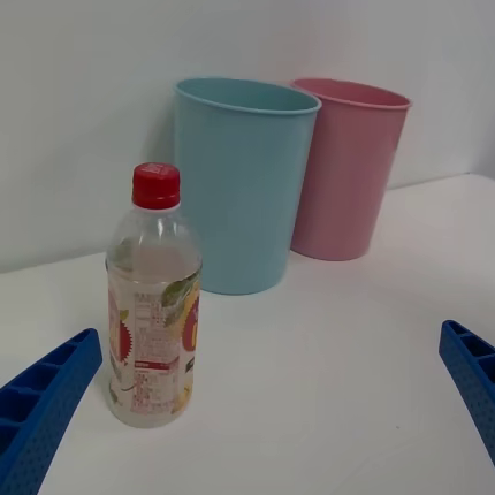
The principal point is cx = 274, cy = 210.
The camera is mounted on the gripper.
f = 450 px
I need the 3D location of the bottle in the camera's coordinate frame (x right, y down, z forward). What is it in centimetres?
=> -8.1, 3.8, 30.0
